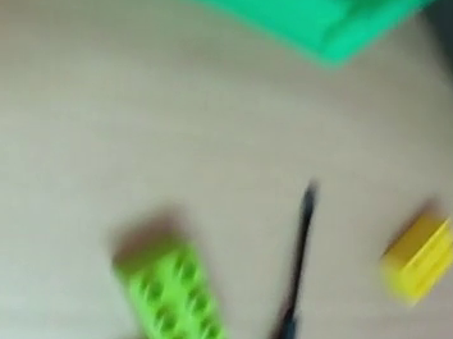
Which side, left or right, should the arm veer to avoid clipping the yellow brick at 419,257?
Left.

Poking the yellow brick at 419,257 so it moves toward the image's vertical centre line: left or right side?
Right.

